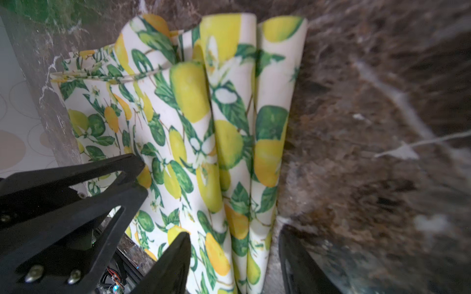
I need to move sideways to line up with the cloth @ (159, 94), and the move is 3.8cm left.
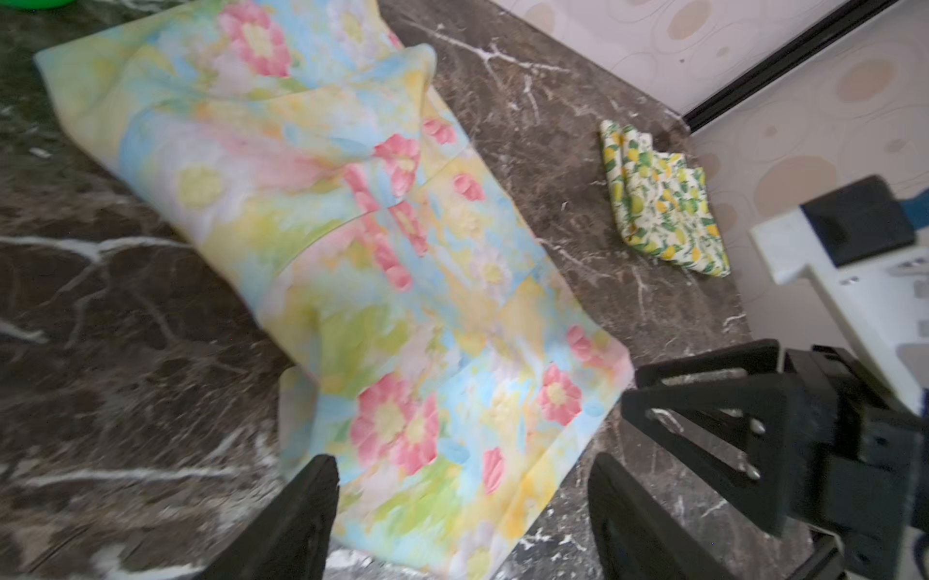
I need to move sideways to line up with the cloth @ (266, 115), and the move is 11.9cm left.
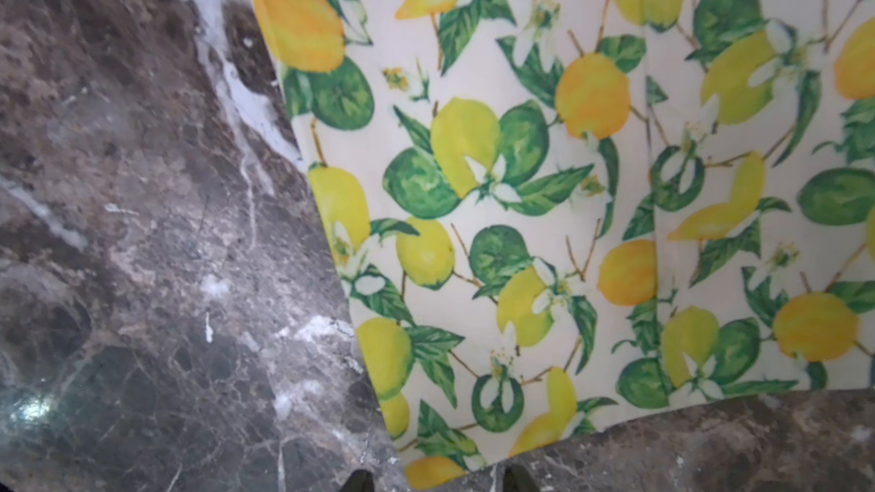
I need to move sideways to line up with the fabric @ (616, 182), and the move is 6.0cm right.
